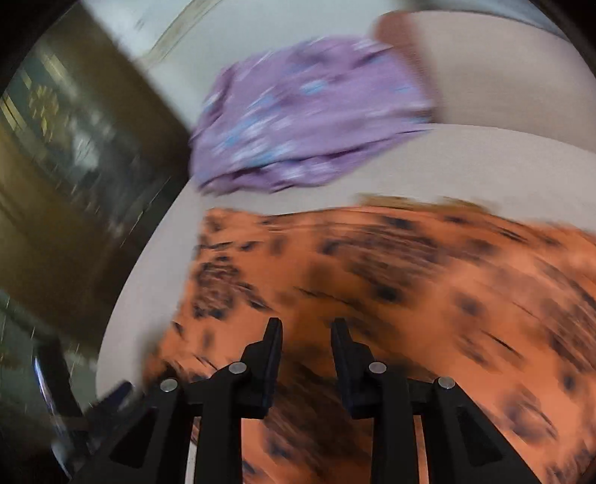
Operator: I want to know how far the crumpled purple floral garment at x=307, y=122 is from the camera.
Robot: 0.286 metres or so.
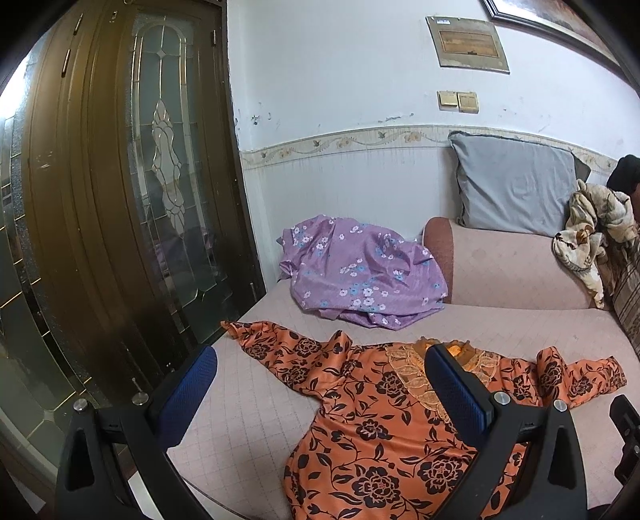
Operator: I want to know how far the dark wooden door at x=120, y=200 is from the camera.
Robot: 0.604 metres or so.
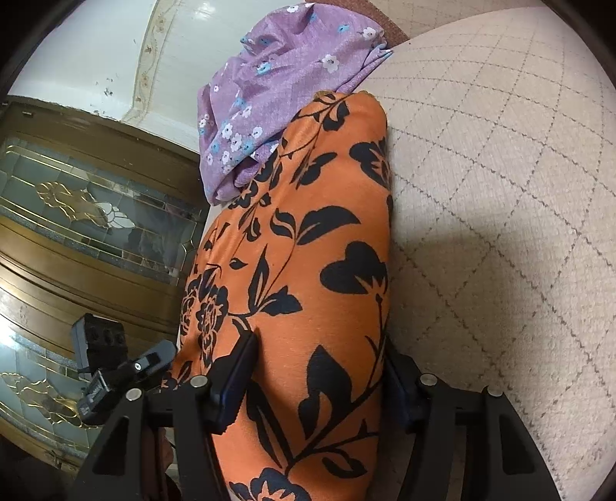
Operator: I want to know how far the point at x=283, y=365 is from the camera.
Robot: 0.086 metres or so.
